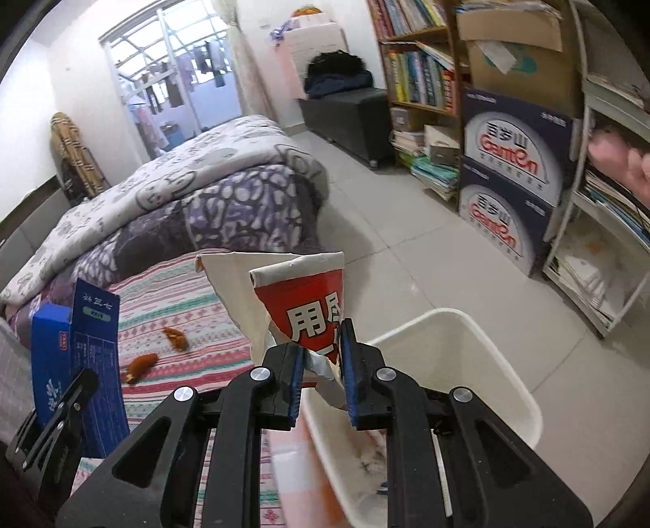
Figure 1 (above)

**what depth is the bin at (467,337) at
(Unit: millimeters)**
Roughly 276 mm.

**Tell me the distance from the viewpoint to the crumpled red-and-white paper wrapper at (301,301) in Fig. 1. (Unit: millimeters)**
About 101 mm from the camera.

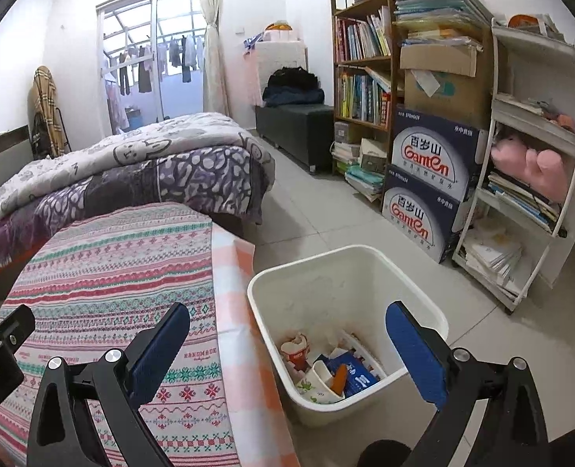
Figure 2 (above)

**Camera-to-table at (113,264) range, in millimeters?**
The table at (113,264) sits about 377 mm away.

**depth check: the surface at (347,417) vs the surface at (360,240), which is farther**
Probably the surface at (360,240).

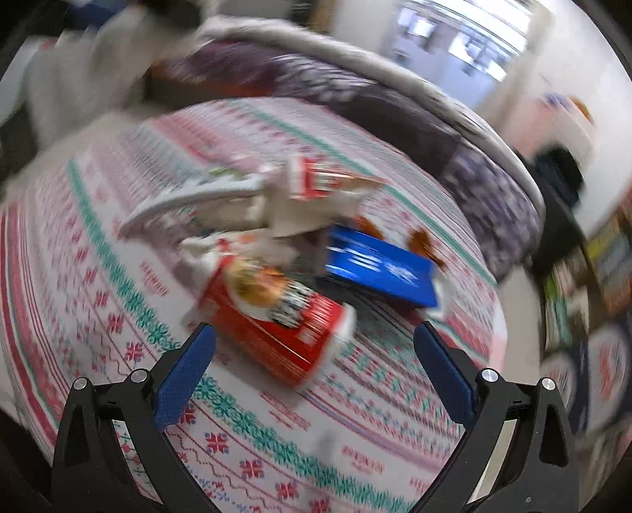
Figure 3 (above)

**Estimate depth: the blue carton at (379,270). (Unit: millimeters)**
Its depth is about 197 mm.

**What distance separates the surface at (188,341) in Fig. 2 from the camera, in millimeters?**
Approximately 256 mm.

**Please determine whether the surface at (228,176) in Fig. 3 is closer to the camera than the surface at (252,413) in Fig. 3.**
no

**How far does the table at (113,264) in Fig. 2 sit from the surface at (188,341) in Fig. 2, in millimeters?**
Best guess: 258 mm.

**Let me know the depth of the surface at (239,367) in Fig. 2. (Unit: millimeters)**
Depth: 233 mm.

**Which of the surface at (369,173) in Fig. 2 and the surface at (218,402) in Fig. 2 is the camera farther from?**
the surface at (369,173) in Fig. 2

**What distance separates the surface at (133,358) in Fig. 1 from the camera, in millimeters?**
330 mm from the camera.

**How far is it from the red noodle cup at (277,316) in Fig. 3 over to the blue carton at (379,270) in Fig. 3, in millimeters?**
It comes to 98 mm.

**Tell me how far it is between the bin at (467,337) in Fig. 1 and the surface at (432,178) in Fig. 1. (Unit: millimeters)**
Just about 751 mm.

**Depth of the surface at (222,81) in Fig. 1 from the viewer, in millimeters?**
1891 mm.

